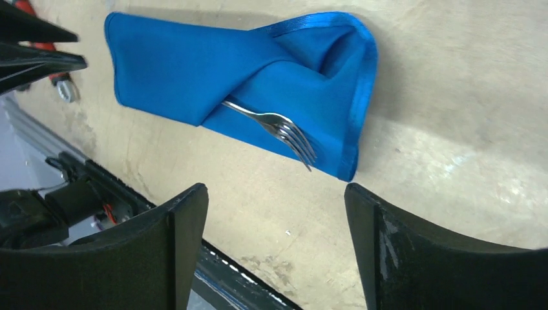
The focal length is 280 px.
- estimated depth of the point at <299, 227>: 268 mm
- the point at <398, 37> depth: 164 mm
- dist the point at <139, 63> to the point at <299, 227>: 214 mm
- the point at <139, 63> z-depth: 259 mm
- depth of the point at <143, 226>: 87 mm
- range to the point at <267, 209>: 282 mm
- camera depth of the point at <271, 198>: 274 mm
